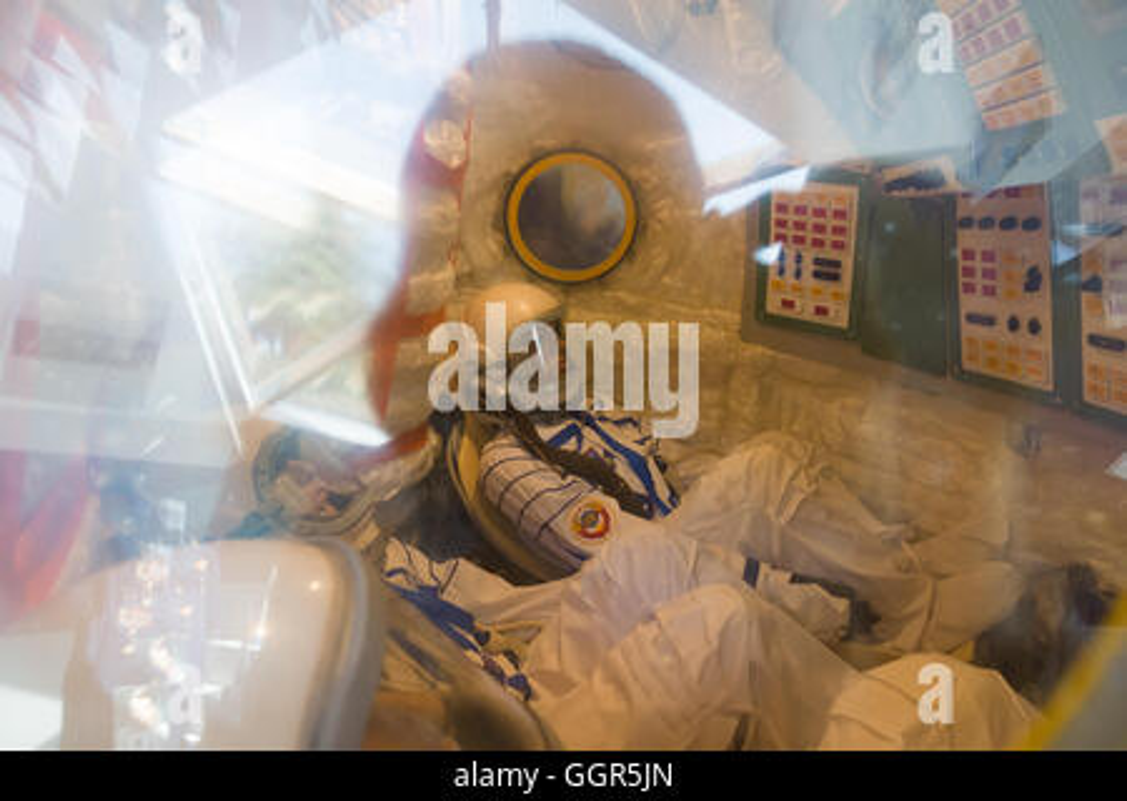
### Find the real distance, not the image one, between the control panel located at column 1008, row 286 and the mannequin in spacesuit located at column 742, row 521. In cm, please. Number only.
61.0

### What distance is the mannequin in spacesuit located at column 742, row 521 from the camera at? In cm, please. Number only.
148.8

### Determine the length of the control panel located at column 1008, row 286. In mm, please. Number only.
329

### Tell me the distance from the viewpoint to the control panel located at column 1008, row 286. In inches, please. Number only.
53.5

